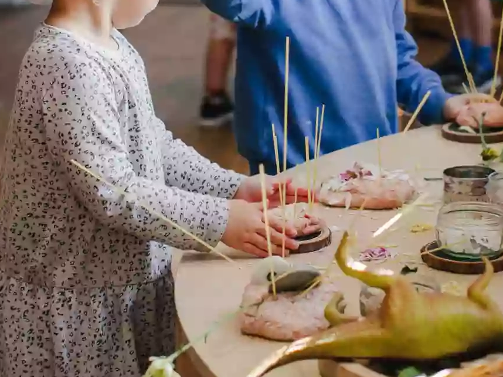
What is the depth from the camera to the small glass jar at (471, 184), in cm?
172.4
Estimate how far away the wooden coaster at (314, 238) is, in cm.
159.9
